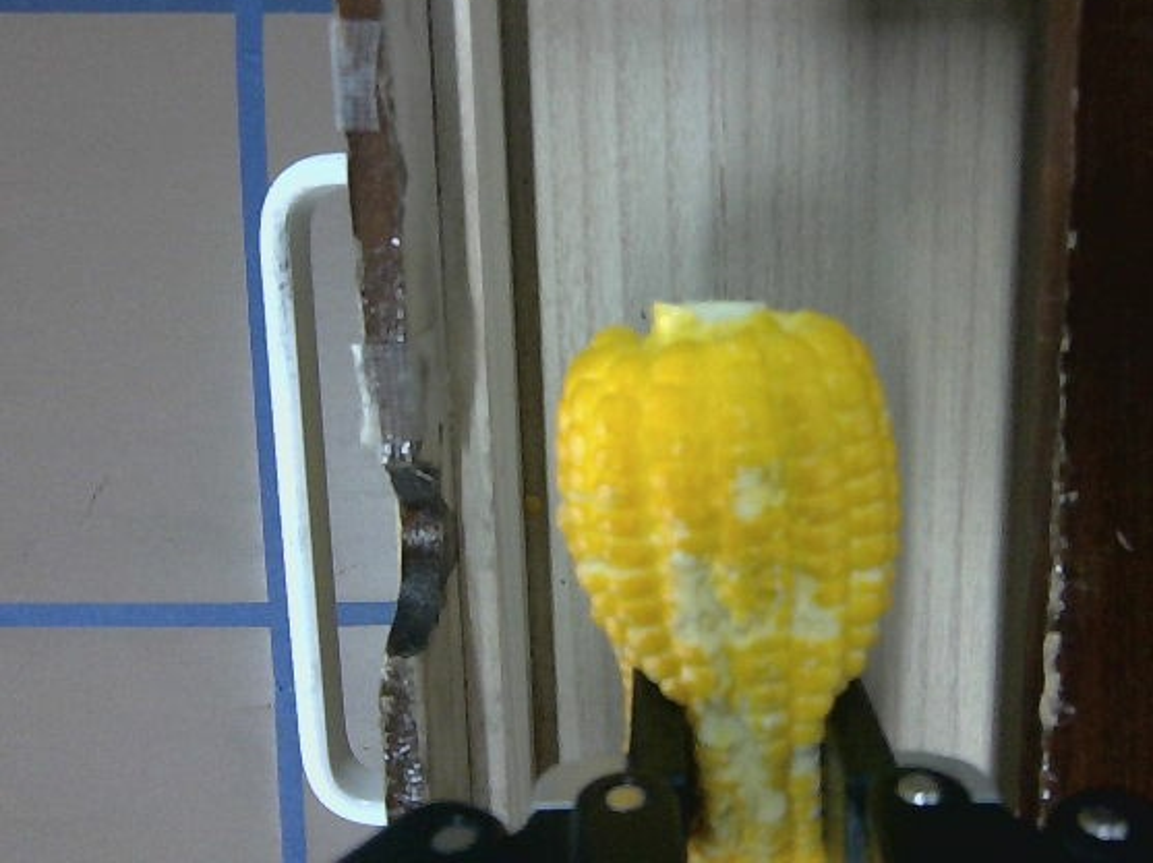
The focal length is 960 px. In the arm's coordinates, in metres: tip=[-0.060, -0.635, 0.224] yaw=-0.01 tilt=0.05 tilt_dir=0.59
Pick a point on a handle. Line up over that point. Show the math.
Handle: pixel (352, 789)
Going straight down, the gripper lands at: (699, 545)
Gap right in the picture ≈ -0.091 m
Gap up in the picture ≈ -0.055 m
Picture right, in the arm's axes = (cos(yaw), sin(yaw)) = (cos(-0.01), sin(-0.01)) = (1.000, -0.010)
Picture up, in the arm's axes = (-sin(yaw), cos(yaw)) = (0.010, 1.000)
Move = gap right × picture right + gap up × picture up = -0.091 × (1.000, -0.010) + (-0.055) × (0.010, 1.000) = (-0.092, -0.054) m
New position = tip + move = (-0.060, -0.635) + (-0.092, -0.054) = (-0.152, -0.689) m
Length of the move = √((-0.092)² + (-0.054)²) = 0.107 m
Lined up before moving (within 0.02 m)? 0.107 ≥ 0.02, so no
